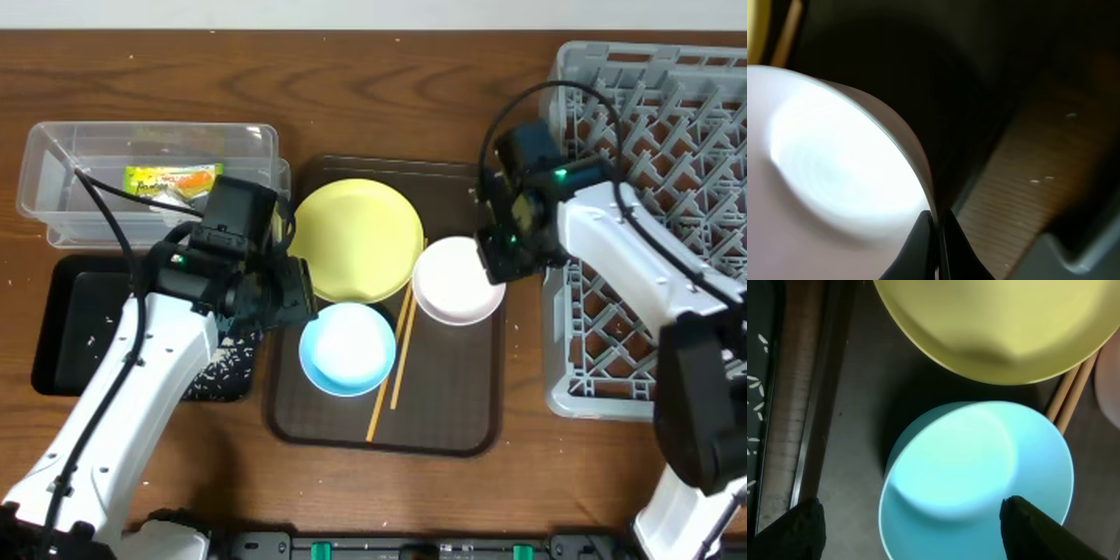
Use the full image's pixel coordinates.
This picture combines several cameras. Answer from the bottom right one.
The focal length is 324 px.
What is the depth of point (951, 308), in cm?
19.9
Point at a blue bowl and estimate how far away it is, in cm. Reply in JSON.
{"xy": [973, 467], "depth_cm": 22.8}
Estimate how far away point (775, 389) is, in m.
0.187
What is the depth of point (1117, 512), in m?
0.277
